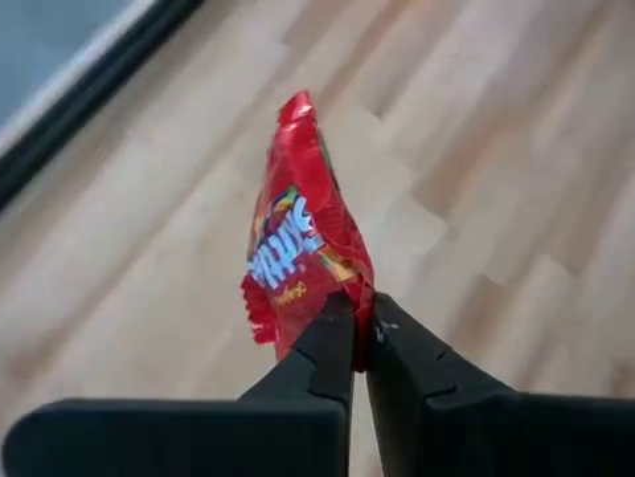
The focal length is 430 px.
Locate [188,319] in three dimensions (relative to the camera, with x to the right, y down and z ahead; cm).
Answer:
(-9.3, 5.9, 30.9)

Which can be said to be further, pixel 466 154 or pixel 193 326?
pixel 466 154

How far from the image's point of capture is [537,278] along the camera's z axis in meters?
0.359

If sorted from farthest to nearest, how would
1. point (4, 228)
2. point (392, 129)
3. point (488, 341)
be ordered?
point (392, 129) > point (488, 341) > point (4, 228)

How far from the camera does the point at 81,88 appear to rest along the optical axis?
1.050 ft

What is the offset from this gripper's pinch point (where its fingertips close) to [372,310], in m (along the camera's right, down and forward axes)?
(0.001, -0.004, -0.016)

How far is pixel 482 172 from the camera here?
0.373m

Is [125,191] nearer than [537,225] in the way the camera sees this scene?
Yes

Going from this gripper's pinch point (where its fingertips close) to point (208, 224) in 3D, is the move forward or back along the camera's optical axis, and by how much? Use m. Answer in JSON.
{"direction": "forward", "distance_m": 0.217}

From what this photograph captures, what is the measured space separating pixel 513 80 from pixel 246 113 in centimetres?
25.1

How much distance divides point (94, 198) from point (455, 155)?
294 mm

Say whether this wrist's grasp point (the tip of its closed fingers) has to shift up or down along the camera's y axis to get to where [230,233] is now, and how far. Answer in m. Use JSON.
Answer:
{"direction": "up", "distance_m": 0.023}

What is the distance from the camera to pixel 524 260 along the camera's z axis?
1.184ft

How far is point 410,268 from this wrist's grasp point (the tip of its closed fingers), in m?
0.243

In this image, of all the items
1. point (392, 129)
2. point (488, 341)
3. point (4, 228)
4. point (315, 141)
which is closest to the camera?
point (315, 141)

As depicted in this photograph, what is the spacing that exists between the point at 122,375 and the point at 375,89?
0.301 m

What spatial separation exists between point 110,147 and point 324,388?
12.70 inches

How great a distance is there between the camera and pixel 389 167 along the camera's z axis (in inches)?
14.17

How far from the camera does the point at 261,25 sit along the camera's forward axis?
36.9cm

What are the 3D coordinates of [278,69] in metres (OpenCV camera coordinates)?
(-0.033, -0.143, 0.363)

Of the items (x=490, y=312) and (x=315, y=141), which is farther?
(x=490, y=312)

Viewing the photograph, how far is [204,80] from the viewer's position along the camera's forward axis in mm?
350

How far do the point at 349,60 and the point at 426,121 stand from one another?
3.38 inches

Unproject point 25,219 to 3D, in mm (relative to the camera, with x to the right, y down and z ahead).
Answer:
(-209, -14, 306)

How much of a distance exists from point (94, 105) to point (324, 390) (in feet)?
1.116

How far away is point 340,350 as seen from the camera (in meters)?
0.073

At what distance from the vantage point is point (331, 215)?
10.8 centimetres
